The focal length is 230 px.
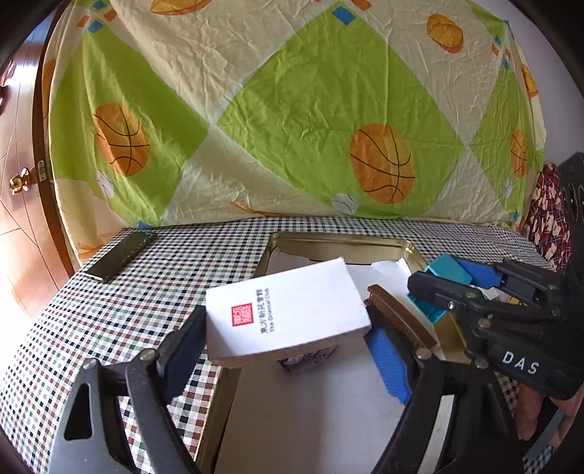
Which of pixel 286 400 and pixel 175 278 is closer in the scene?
pixel 286 400

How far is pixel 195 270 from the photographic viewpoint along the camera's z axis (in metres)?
0.301

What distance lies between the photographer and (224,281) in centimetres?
28.3

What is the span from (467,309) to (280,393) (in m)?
0.142

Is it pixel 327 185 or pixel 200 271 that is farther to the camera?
pixel 327 185

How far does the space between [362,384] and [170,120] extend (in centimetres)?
46.8

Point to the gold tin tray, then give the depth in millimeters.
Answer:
(339, 244), 297 millimeters

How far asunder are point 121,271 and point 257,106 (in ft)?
1.149

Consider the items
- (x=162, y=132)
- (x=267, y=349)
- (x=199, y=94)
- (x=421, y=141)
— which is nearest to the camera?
(x=267, y=349)

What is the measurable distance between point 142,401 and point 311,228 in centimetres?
39.4

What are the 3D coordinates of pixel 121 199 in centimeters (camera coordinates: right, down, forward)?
(-34.0, -10.4, 36.3)

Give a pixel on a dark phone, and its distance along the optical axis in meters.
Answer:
[120, 255], 0.316 meters

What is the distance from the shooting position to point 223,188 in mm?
401

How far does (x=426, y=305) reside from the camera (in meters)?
0.129

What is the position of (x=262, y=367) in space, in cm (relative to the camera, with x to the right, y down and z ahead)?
(-1.9, 9.9, 16.8)

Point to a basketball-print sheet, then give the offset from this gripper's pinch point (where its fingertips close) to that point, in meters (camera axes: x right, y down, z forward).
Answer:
[310, 109], offset (0.042, -0.270, 0.192)

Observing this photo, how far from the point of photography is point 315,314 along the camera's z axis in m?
0.094

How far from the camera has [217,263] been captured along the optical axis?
0.317 meters

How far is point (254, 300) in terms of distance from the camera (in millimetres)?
104

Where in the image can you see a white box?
(284, 313)

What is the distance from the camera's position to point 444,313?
117 mm
